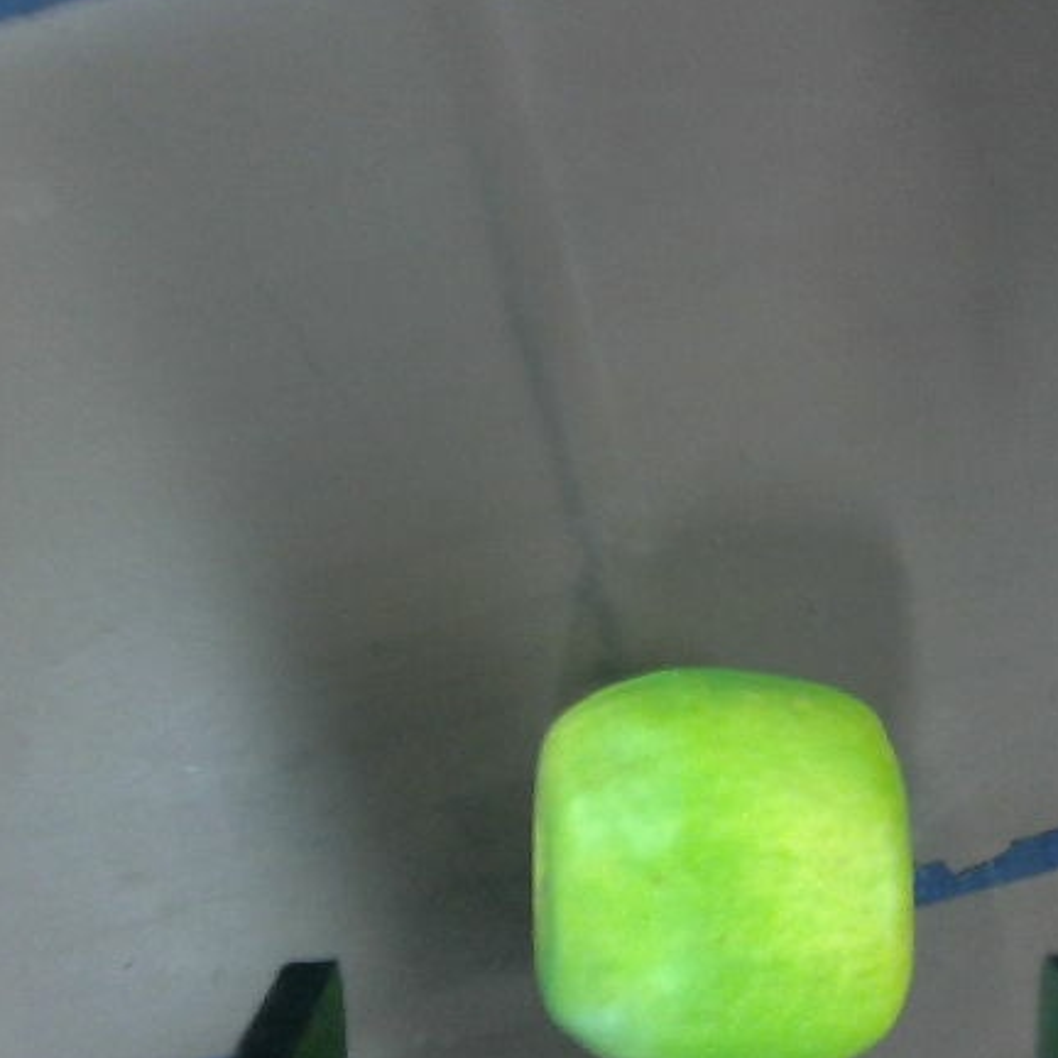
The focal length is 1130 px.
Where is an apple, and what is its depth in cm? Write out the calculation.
Pixel: (726, 851)
Edges: (535, 875), (912, 875)
Size in the image = 912 - 535 = 377 px
Physical size: about 6.9 cm
Distance from the camera = focal length * physical size / size in the image = 1130 * 6.9 / 377 = 20.7 cm
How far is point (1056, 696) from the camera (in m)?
0.260
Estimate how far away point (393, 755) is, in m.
0.256
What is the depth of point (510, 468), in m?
0.246
